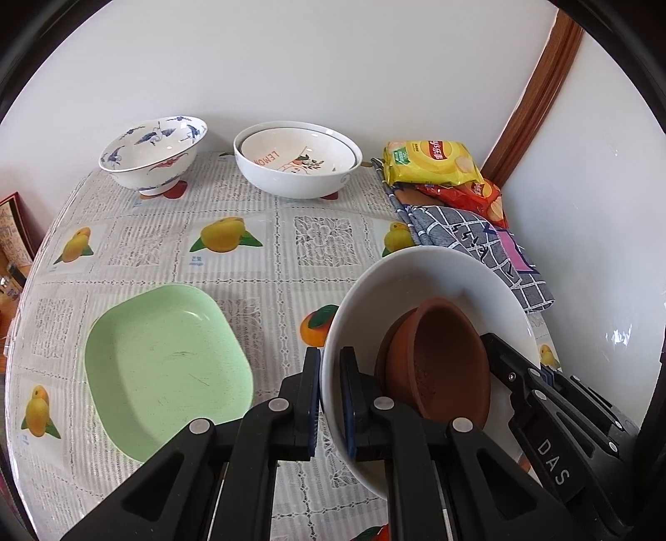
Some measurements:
- Give the depth of pixel <214, 174> relative to the camera. (in centimeters)
- Around 36.4 centimeters
- From the camera, how far is pixel <482, 458> (centimeters)?
- Around 5.1 centimeters
- is the camera less than 4 centimeters away from pixel <310, 379>
(Y/N)
- N
- how about pixel <311, 72>, is it farther than 13 centimeters from the camera
(Y/N)
- Y
- Depth to pixel <293, 94>, please. (in centimeters)
- Around 35.7 centimeters
- Need depth of pixel <357, 380> from the camera. (in centimeters)
- Around 8.5 centimeters
- Depth estimate for pixel <421, 167>, please. (in centimeters)
- Around 39.0 centimeters
